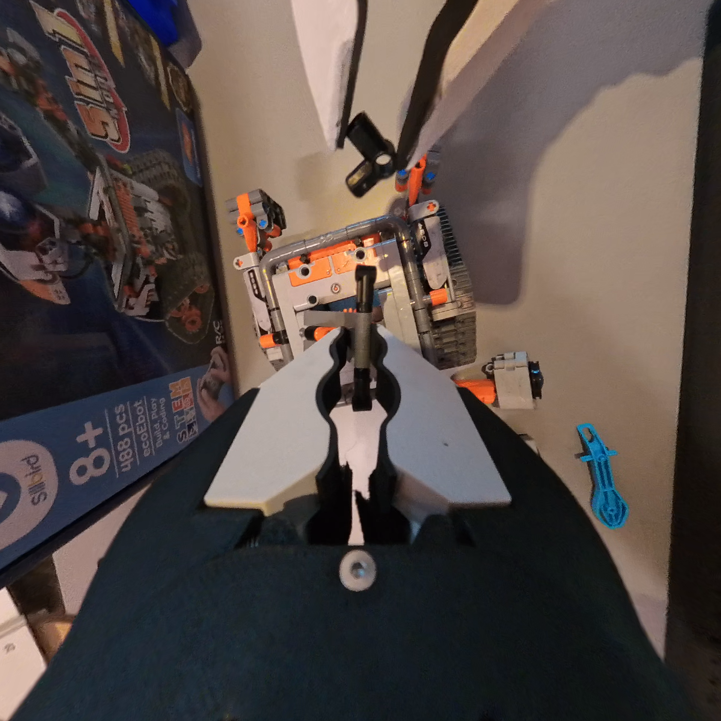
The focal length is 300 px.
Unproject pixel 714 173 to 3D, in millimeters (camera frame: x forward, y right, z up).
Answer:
(221, 258, 136)

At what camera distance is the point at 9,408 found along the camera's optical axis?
5.02 inches

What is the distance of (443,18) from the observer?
0.062 metres

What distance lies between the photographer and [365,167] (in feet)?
0.281

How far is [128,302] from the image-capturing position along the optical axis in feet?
0.616

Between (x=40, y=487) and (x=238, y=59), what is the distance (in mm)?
345

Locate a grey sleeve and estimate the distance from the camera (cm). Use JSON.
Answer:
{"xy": [362, 331], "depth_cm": 13.0}

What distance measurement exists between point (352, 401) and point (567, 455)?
0.245 m

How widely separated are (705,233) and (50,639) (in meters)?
0.501

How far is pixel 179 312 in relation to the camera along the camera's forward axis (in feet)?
0.768

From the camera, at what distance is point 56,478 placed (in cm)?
14.3

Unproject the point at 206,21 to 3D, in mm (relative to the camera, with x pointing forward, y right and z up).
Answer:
(261, -133, 292)

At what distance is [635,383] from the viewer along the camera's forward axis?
0.258 metres

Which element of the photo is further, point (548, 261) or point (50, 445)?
point (548, 261)

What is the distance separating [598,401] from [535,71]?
27.2 cm

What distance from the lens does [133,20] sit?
0.686 feet

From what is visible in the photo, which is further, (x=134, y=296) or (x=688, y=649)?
(x=688, y=649)

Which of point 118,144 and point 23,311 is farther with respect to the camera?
point 118,144
